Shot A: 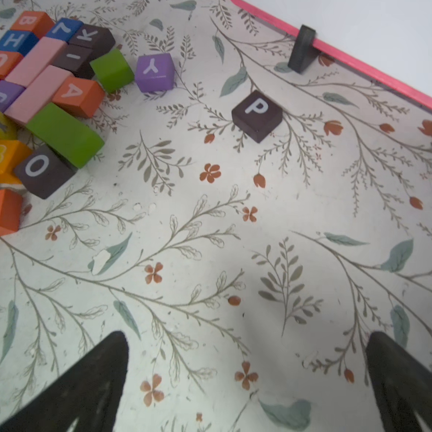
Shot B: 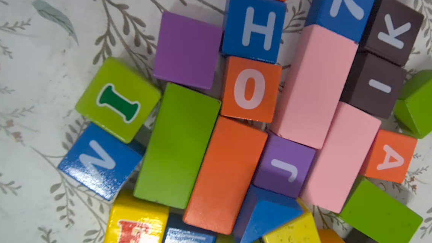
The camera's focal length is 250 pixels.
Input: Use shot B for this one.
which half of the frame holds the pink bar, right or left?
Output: right
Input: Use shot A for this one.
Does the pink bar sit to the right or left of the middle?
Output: left
